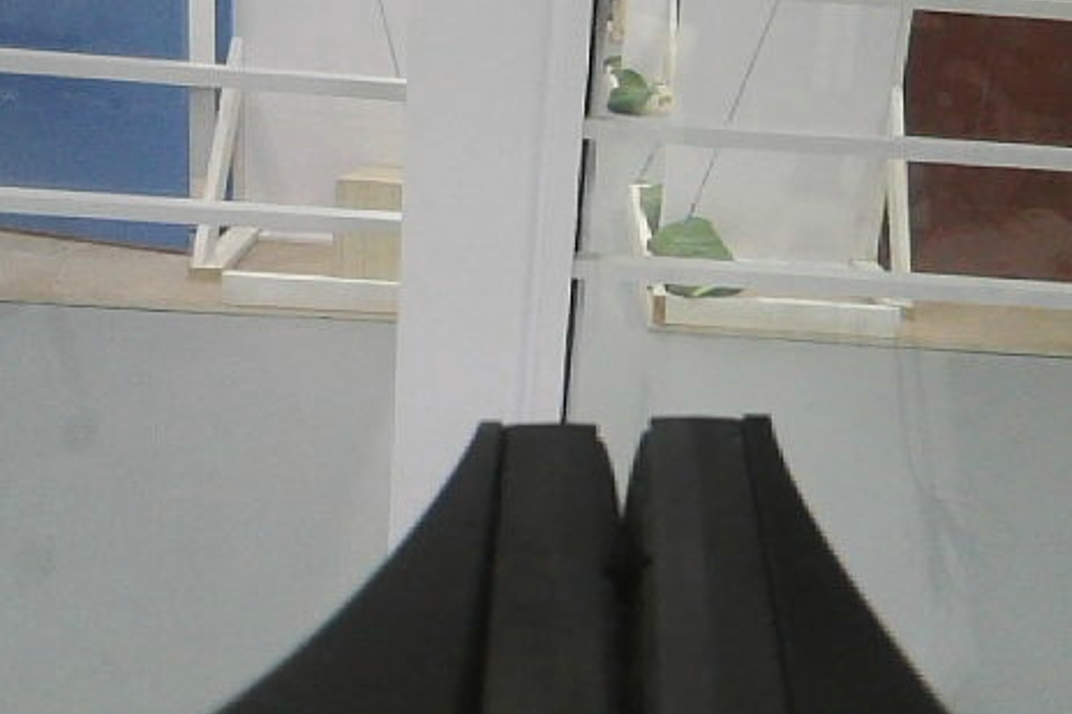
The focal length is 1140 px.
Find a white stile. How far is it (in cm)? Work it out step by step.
Location: (497, 98)
Edges: (408, 116), (581, 125)
Span in pixels = √((581 - 408)² + (125 - 116)²) = 173 px
Physical span ≈ 7.2 cm
Distance = focal length · physical span / span in pixels = 1140 · 7.2 / 173 = 47.4 cm
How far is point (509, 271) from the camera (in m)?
0.494
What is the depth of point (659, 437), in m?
0.108
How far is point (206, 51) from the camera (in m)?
0.527
